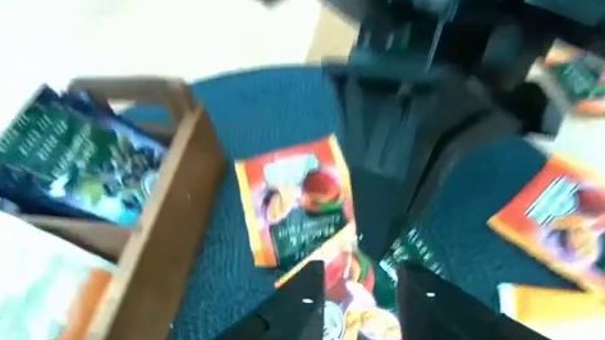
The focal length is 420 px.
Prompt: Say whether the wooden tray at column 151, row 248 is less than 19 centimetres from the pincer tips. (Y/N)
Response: Y

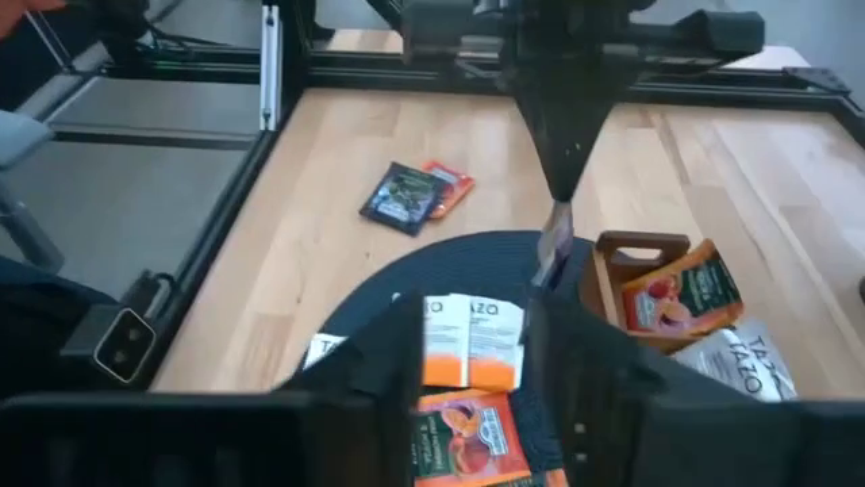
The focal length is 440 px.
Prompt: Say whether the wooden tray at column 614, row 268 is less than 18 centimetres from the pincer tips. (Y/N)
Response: N

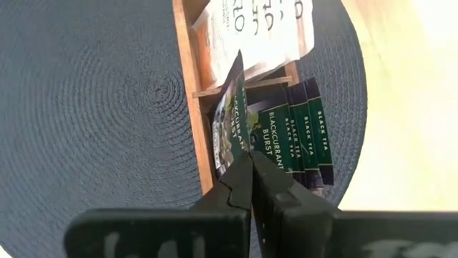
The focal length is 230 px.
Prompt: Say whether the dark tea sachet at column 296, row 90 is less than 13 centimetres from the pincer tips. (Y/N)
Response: Y

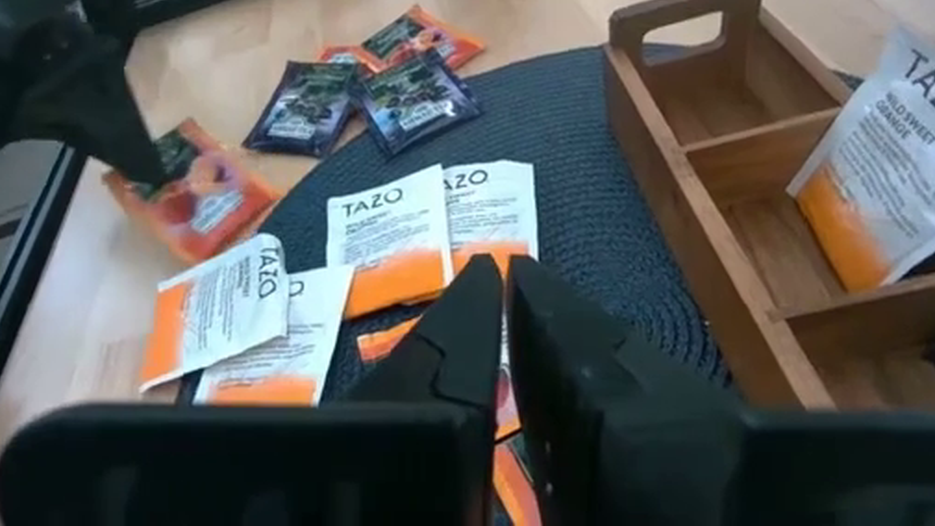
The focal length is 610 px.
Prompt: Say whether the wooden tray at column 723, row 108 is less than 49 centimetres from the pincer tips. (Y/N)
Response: Y

